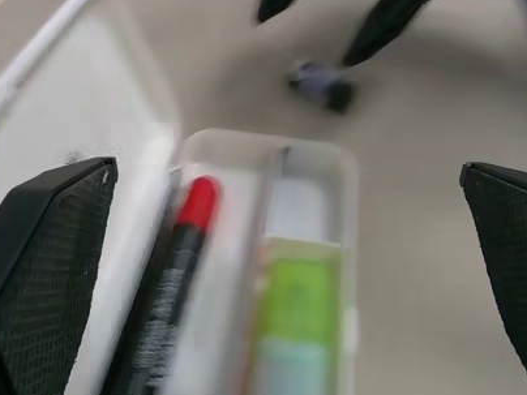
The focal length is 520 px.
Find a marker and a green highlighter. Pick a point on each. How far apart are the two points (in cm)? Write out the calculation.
Marker: pixel (136, 374), depth ≈ 18.1 cm
Green highlighter: pixel (299, 316), depth ≈ 18.7 cm
Difference across the image ≈ 6.1 cm
Depth difference = 18.7 − 18.1 = 0.6 cm
Total distance = √(difference across the image² + depth difference²) = √(6.1² + 0.6²) = 6.1 cm
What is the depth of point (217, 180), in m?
0.25
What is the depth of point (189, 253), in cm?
21.4
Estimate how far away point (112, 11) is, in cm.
22.2
